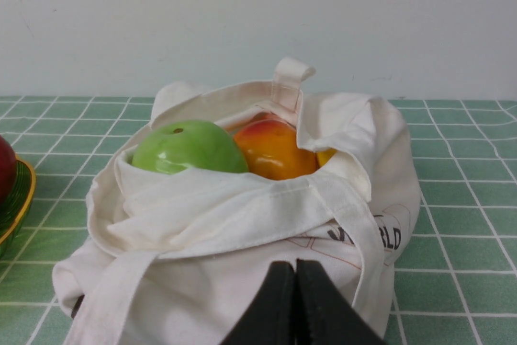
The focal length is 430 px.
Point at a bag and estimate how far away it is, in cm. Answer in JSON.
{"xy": [192, 229], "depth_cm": 24.7}
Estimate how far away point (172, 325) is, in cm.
23.3
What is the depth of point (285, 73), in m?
0.349
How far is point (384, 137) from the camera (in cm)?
30.9
